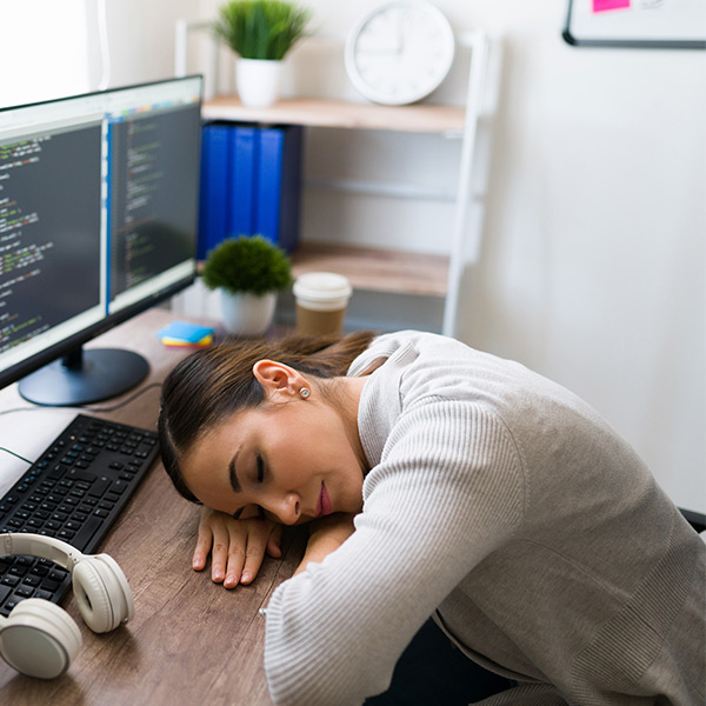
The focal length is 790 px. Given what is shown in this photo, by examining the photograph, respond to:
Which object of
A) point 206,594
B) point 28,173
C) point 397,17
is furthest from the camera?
point 397,17

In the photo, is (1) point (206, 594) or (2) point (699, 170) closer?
(1) point (206, 594)

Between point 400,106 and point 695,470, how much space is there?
4.36 feet

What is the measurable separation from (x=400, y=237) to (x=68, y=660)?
1.73 metres

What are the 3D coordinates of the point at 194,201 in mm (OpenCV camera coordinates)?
(-315, -301, 1577)

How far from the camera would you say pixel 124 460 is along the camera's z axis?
43.3 inches

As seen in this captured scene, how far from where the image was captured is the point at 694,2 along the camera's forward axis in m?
1.95

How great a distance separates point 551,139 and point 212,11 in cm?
99

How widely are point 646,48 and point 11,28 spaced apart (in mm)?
1486

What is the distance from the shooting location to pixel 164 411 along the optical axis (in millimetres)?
1006

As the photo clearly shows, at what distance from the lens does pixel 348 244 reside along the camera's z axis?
7.64 ft

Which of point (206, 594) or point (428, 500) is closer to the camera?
point (428, 500)

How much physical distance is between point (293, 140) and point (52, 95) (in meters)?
0.62

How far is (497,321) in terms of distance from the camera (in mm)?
2326

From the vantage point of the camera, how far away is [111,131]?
1.25 m

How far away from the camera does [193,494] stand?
978 mm

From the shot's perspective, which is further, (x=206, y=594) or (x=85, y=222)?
(x=85, y=222)

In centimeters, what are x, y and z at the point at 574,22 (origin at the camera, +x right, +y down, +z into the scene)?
(57, -84, 202)

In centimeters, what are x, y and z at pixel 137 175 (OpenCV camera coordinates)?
(-37, -30, 135)

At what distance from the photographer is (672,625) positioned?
91cm

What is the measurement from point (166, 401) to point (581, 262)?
5.02 feet

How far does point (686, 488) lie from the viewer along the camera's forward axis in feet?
7.56

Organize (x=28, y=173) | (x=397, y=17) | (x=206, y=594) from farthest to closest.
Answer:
(x=397, y=17), (x=28, y=173), (x=206, y=594)
